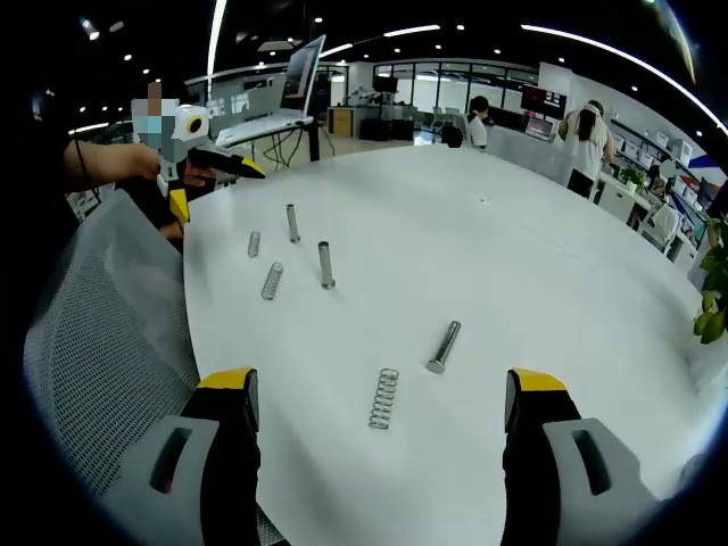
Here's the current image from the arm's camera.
1. Which is nearer in depth, the surface at x=427, y=278 or the surface at x=432, y=150?
surface at x=427, y=278
2. Checking: how far is the surface at x=432, y=150 from the surface at x=427, y=278 (centimeters)? Leave out the unit.
93
3. What's the range from the camera to the surface at x=493, y=362 (centimeters)? Leave out the unit.
21
